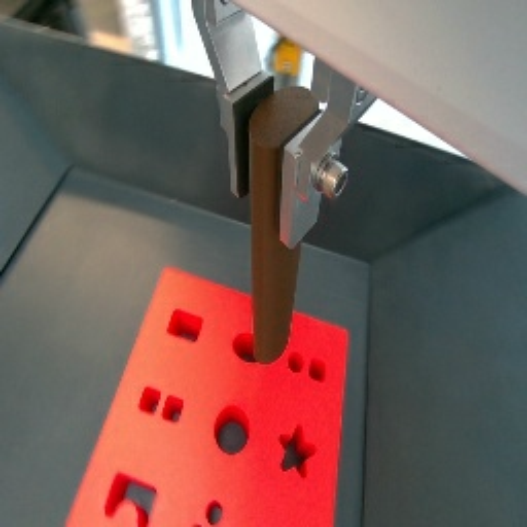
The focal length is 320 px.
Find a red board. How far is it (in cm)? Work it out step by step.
Pixel: (196, 433)
Opposite edges: (116, 395), (337, 473)
Size in the image = sqrt((337 - 116)^2 + (473 - 395)^2) = 234 px
Physical size: about 22.5 cm
Distance from the camera = focal length * physical size / size in the image = 320 * 22.5 / 234 = 30.8 cm
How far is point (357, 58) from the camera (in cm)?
7.2
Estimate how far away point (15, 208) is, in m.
0.430
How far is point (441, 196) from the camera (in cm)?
39.4
